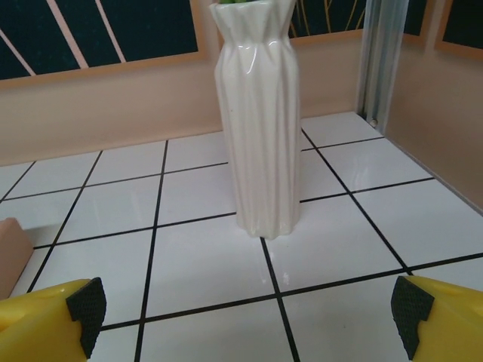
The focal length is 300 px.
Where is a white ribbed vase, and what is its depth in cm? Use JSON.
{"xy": [257, 68], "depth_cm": 18.0}
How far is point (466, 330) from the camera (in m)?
0.064
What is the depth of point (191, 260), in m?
0.255
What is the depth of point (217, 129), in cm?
49.5
